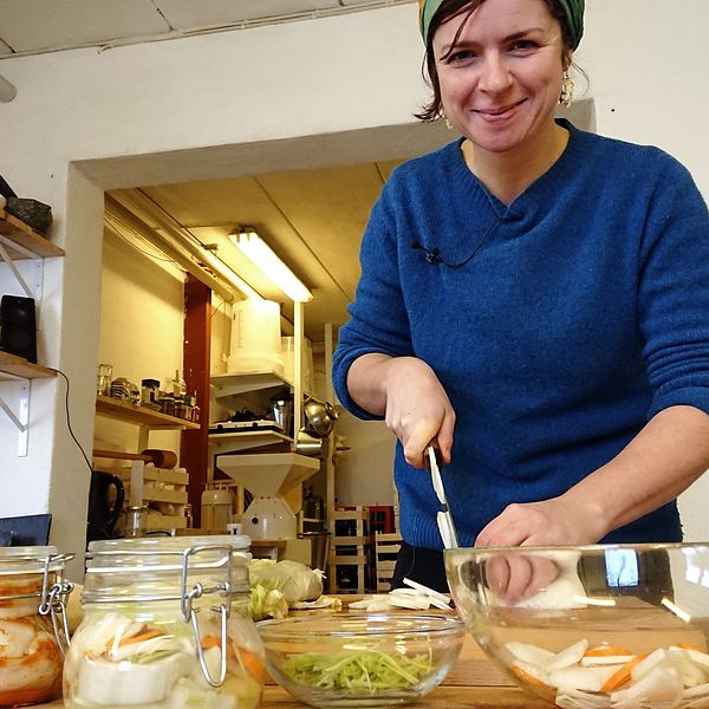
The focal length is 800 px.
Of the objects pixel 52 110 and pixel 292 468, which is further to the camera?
pixel 292 468

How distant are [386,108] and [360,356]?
5.22ft

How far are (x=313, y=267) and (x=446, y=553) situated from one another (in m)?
4.52

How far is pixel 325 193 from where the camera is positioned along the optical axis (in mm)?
3898

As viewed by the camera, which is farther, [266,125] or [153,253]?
[153,253]

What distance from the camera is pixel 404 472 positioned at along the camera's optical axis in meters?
1.12

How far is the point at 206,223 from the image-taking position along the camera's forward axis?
4.19 meters

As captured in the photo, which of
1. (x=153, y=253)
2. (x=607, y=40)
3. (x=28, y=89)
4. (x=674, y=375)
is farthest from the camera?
(x=153, y=253)

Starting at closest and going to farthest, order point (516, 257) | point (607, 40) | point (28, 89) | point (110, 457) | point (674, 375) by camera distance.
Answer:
point (674, 375) → point (516, 257) → point (607, 40) → point (28, 89) → point (110, 457)

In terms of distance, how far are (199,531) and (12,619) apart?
307cm

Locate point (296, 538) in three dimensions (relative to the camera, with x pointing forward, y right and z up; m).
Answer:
(3.88, -0.28, -0.89)

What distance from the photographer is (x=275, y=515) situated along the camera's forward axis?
3.92 m

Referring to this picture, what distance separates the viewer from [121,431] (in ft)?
12.9

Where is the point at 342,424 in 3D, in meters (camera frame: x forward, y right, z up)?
(6.89, -0.11, -0.60)

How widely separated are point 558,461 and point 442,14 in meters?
0.52

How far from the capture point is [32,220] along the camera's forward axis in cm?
243

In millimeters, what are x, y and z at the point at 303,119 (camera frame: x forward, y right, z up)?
(2490, -160, 729)

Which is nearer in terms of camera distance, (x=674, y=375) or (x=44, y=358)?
(x=674, y=375)

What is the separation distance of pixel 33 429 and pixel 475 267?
1.87m

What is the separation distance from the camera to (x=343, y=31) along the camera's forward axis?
8.23 feet

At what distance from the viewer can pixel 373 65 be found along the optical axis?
8.08 feet

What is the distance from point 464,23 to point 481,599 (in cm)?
60

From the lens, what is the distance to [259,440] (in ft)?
15.9
